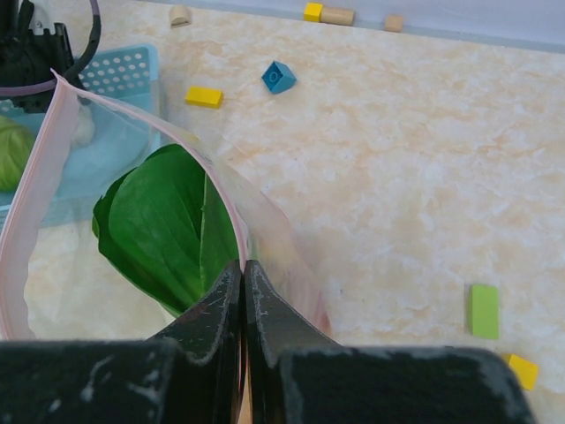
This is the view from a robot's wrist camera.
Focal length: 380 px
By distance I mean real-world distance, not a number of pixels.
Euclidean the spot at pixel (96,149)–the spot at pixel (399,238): 42.1 cm
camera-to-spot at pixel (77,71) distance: 41.3 cm
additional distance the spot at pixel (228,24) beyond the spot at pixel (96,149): 8.9 cm
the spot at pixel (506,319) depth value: 42.4 cm
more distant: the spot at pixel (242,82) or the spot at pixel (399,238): the spot at pixel (242,82)
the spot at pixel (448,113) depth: 52.6 cm
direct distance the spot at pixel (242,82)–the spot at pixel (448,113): 29.0 cm
